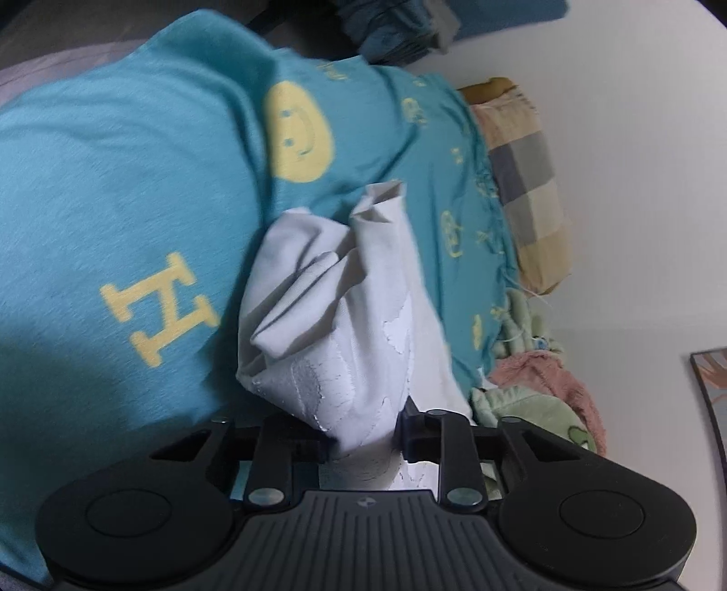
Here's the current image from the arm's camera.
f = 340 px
I need to know which is nearer the camera, point x=370, y=137 or point x=253, y=123. Return JSON. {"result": "point x=253, y=123"}
I need to know which is nearer the camera, point x=467, y=200 or point x=515, y=316. Return JSON. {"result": "point x=467, y=200"}
I need to know which is nearer the camera, point x=493, y=287 or point x=501, y=197. Return JSON. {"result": "point x=493, y=287"}
Measure how far point x=618, y=231 and point x=501, y=197 are from each other. In centimeters, please. Roughly is fine. Return JSON. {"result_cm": 65}
Estimate depth: point x=618, y=231. In centimeters, please. Roughly is fine. Return JSON. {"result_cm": 106}
Distance from point x=370, y=137 to point x=515, y=316, in centimeters? Roughly is fine. Return JSON. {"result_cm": 64}
